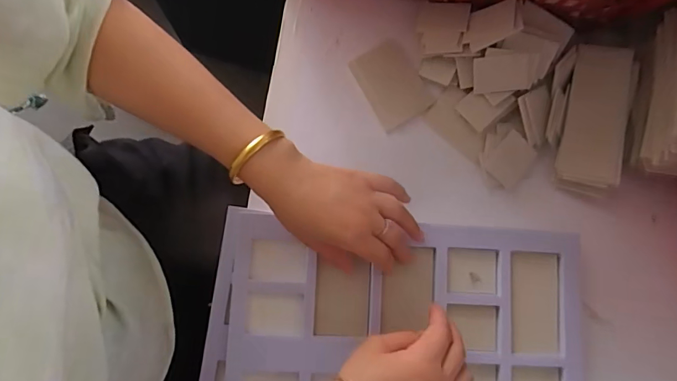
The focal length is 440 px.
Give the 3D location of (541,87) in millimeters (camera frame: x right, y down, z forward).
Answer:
(215, -109, 470)

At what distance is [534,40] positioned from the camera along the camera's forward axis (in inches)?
17.43

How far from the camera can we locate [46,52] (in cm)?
30.2

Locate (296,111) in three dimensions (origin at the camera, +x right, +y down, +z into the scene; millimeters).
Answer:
(-47, -88, 490)

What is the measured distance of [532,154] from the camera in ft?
1.547

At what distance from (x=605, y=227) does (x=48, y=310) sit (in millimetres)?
502

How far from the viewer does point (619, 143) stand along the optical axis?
455 millimetres

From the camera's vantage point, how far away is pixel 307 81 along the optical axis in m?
0.490

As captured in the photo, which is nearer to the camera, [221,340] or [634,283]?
[221,340]

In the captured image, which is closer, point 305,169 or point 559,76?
point 305,169

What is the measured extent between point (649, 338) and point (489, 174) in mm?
246

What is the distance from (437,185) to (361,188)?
115mm

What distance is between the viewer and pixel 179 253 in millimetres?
440

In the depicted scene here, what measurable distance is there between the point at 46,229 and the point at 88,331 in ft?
0.345

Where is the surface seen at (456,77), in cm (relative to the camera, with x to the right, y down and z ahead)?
(12.7, -12.2, 47.7)

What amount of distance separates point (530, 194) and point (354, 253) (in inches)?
8.23

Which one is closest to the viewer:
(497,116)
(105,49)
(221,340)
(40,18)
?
(40,18)

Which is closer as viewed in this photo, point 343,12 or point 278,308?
point 278,308

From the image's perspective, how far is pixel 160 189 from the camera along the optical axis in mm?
470

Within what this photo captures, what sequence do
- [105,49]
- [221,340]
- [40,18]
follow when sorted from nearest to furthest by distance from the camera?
[40,18] → [105,49] → [221,340]

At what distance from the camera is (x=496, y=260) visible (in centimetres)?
45.1

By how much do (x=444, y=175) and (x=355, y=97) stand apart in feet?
0.422

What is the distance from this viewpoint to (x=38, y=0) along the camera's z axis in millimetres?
282
